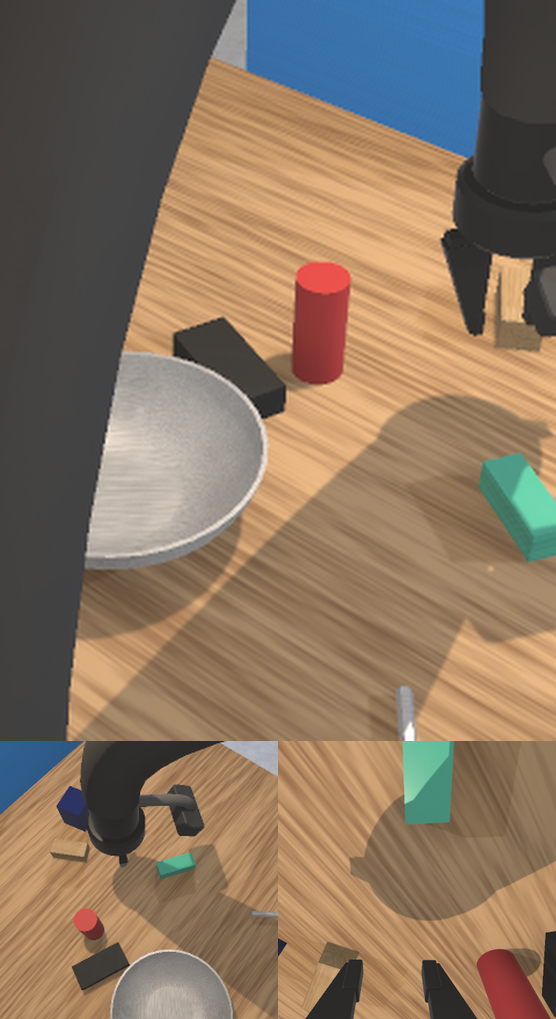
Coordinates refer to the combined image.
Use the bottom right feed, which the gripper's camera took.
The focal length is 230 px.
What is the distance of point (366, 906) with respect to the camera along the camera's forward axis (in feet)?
0.60

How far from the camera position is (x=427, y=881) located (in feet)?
0.57

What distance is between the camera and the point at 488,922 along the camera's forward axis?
195mm

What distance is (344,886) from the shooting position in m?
0.17

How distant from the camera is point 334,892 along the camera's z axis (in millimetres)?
175

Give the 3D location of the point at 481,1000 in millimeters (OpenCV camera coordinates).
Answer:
(66, 125, 240)

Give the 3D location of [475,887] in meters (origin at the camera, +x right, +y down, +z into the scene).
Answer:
(0.044, 0.006, 0.180)

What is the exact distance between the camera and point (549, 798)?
0.504 feet

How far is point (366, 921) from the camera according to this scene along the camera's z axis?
0.621 feet

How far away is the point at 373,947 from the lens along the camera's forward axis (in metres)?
0.20

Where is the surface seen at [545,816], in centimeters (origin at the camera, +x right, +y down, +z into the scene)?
(8.3, -4.1, 15.9)

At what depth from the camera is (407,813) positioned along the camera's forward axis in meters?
0.13
